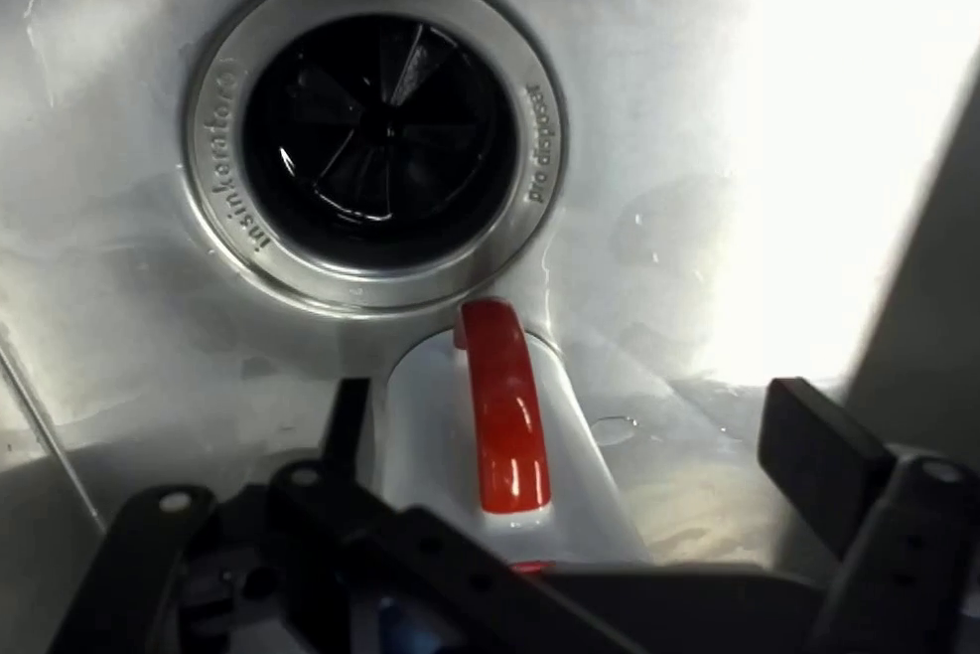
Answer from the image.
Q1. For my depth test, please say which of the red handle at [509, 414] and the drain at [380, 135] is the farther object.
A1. drain

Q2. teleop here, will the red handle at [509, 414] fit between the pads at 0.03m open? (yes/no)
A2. Yes

